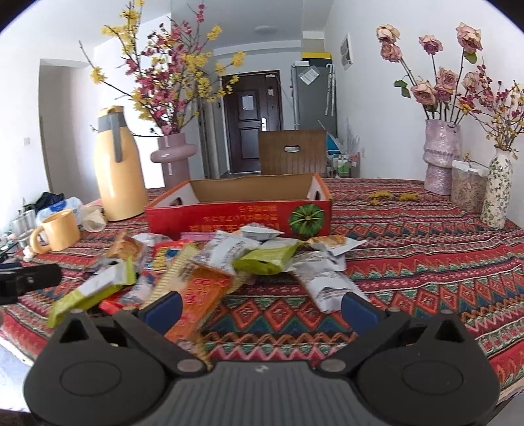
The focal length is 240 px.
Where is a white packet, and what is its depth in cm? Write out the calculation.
Location: (255, 231)
Edge pixels: (241, 227), (275, 237)
Span in the image = √((275 - 241)² + (237 - 227)²) = 35 px
Physical span ≈ 5.3 cm
Distance = focal length × physical span / span in the image = 240 × 5.3 / 35 = 36.3 cm
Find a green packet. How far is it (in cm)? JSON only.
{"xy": [110, 281], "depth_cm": 24.4}
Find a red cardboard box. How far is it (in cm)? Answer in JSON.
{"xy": [293, 204], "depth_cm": 37.0}
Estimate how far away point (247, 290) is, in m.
0.292
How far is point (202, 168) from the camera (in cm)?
352.4
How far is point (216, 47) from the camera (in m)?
3.441
